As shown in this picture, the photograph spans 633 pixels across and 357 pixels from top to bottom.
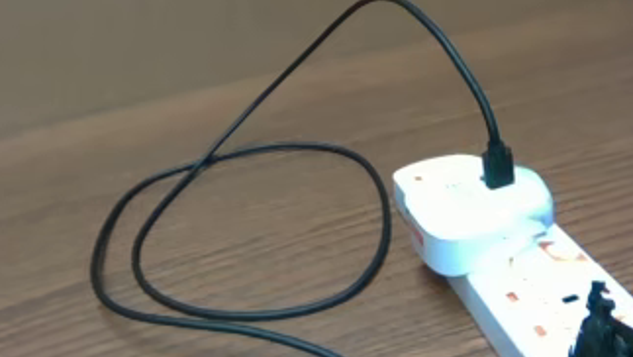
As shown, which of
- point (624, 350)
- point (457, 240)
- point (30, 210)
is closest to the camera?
point (624, 350)

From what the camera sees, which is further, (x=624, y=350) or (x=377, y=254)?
(x=377, y=254)

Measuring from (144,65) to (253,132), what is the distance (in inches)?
5.97

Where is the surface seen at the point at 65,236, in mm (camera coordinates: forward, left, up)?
(441, 177, -41)

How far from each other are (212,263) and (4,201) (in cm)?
21.0

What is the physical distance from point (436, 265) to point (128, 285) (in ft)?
0.612

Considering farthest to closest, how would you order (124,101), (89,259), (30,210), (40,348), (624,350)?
(124,101) > (30,210) > (89,259) > (40,348) > (624,350)

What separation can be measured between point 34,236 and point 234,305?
0.580 feet

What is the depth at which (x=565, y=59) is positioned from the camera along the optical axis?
566 mm

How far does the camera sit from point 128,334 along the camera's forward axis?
0.357 metres

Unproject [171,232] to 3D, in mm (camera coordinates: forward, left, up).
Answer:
(430, 99, -36)

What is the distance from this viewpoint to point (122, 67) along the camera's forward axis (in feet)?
1.954

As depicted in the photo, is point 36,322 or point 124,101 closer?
point 36,322

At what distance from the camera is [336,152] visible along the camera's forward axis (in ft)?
1.597

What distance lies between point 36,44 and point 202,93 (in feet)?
0.533

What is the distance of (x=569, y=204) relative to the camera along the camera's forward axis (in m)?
0.402

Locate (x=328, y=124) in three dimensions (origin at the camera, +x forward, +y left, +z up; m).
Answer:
(0.527, -0.009, 0.045)

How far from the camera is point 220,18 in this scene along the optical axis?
23.39 inches

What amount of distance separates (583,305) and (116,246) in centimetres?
28.2

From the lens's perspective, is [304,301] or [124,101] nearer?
[304,301]

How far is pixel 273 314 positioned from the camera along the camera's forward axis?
354 millimetres

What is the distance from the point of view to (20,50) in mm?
565

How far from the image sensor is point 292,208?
1.431 feet
